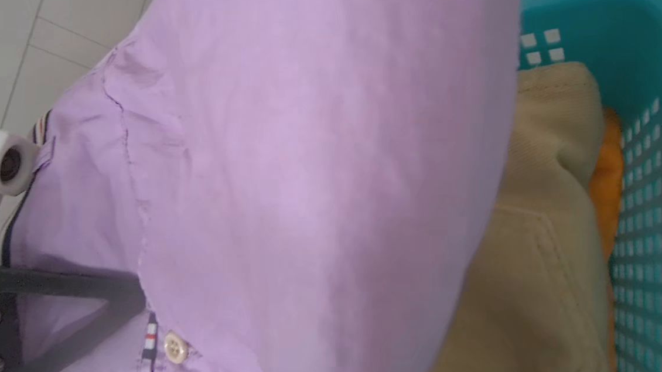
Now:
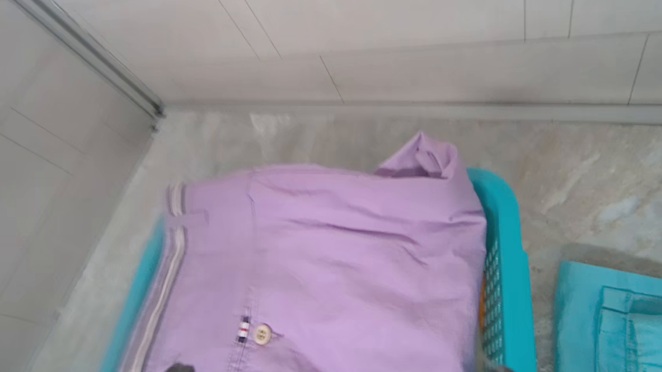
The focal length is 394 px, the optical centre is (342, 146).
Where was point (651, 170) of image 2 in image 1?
out of view
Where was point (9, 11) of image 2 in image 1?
out of view
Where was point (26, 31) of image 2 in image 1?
out of view
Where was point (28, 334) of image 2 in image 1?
hidden
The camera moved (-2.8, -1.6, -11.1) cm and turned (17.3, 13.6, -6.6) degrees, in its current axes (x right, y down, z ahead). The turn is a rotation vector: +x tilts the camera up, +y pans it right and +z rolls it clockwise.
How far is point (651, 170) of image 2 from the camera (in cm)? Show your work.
Same point in image 1: out of view, so can't triangulate
Depth by eye ≈ 35.3 cm
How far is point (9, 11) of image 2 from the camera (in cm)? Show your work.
Same point in image 1: out of view, so can't triangulate
Depth by eye ≈ 56.9 cm
